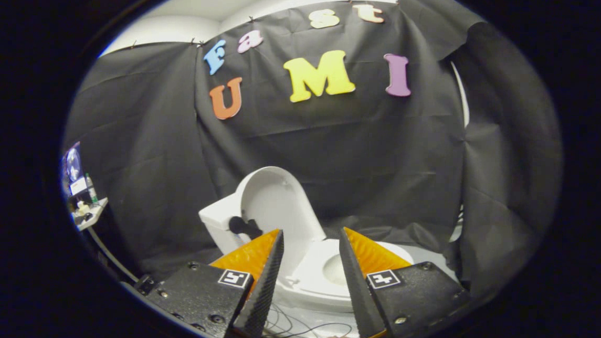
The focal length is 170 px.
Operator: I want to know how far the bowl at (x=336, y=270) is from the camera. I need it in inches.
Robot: 20.4
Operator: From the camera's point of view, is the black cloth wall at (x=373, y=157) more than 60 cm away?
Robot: yes
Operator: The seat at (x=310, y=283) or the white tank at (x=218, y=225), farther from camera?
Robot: seat
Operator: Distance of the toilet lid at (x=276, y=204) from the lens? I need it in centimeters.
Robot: 58.1
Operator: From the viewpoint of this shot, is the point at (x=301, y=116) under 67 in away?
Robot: yes
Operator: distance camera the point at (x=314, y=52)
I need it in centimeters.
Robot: 75.9
